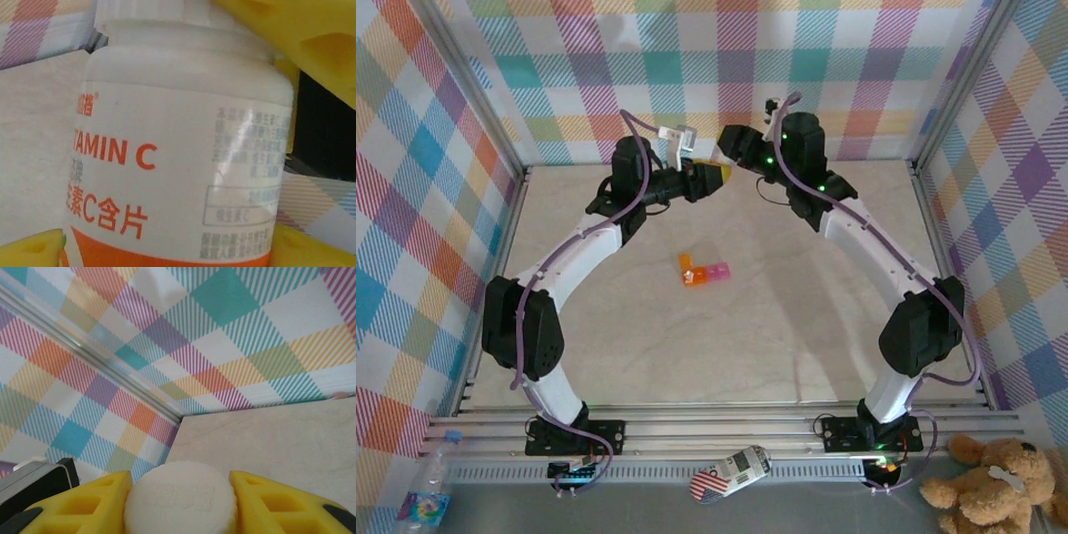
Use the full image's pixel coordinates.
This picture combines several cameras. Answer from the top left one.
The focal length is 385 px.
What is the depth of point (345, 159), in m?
0.12
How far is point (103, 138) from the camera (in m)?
0.07
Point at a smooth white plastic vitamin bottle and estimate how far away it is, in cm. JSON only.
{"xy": [181, 192], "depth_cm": 6.7}
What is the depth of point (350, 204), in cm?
67.5
